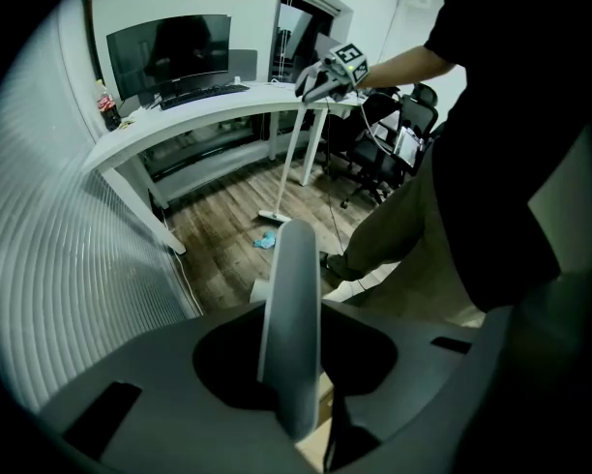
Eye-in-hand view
Input: I'd like the distance from the camera to the surface at <216, 232>.
Output: 935 mm
Input: Distance of the surface at <249, 244> from the lens?
Output: 941 mm
Input: Of the surface at <192, 232> and the surface at <329, 170>, which is a longer way from the camera?
Output: the surface at <329, 170>
Input: The surface at <251, 113> from the surface at <329, 170>, distance?
Output: 1158 mm
Input: What's the depth to the surface at <251, 113>?
Output: 494 mm
